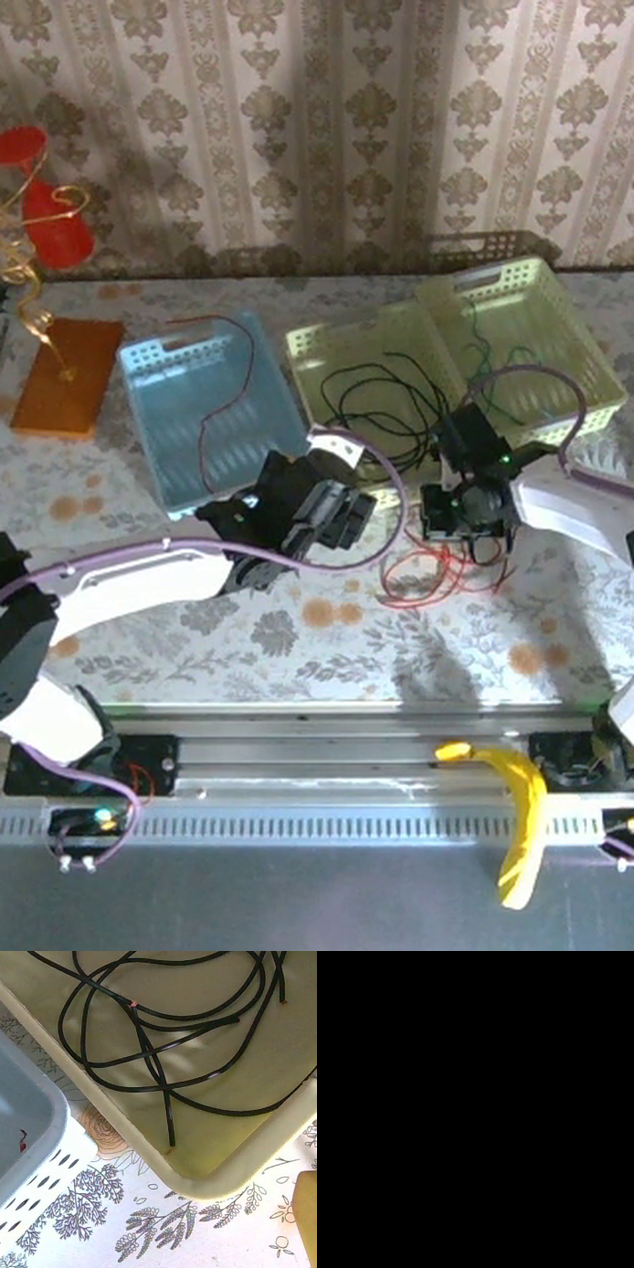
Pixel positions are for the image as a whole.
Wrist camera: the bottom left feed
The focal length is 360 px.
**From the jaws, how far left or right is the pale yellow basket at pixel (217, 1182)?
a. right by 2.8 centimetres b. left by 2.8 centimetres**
a

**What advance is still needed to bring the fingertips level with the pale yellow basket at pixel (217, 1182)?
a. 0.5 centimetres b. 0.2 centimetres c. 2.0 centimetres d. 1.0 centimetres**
c

